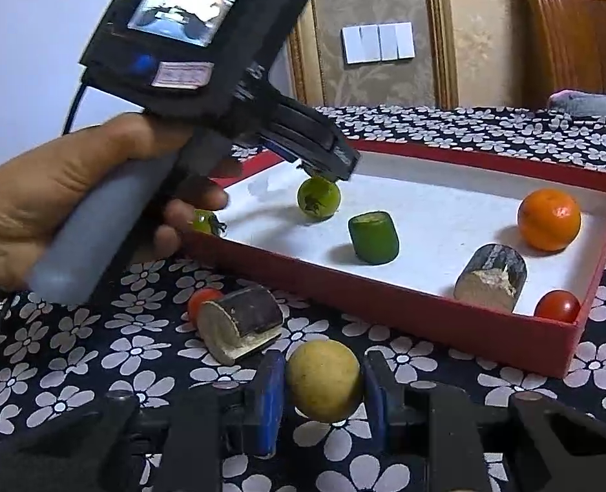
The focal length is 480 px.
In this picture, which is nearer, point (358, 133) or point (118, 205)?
point (118, 205)

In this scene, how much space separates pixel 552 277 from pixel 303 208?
0.645 ft

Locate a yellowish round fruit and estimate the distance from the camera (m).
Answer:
(323,379), 0.127 m

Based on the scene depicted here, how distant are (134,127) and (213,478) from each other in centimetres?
16.9

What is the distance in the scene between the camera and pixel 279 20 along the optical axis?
0.197 m

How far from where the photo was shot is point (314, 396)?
0.126 m

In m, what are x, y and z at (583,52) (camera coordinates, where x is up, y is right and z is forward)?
(0.522, 0.745, 1.063)

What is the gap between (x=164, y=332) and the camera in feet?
0.915

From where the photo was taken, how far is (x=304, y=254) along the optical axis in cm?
34.1

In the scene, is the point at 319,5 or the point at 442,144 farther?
the point at 319,5

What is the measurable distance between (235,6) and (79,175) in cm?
10.0

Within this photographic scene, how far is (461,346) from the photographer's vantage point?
224 millimetres

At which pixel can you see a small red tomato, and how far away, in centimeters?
(557,305), 20.8 centimeters

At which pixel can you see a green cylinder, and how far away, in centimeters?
(375,237), 30.4 centimeters

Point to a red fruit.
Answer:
(200, 299)

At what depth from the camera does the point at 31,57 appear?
982mm

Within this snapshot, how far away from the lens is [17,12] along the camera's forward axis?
3.052ft

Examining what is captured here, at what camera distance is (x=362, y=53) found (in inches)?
42.51

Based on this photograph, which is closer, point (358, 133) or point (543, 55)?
point (358, 133)

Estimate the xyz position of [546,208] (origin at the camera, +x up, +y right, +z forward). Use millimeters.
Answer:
(24, 153, 278)

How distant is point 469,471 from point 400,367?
0.165 m
